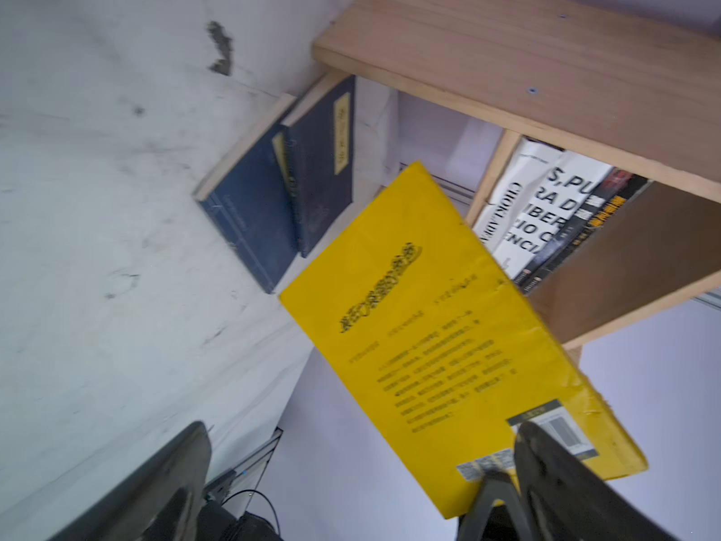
Which horizontal direction does the white book at pixel [578, 171] take toward the yellow book at pixel [434, 341] in this image, right or left?
left

Should the gripper go up or down in the frame to retreat from the white book at pixel [578, 171]?
down

If the yellow book at pixel [434, 341] is your reference, is the white book at pixel [578, 171] up or down in this image?
up

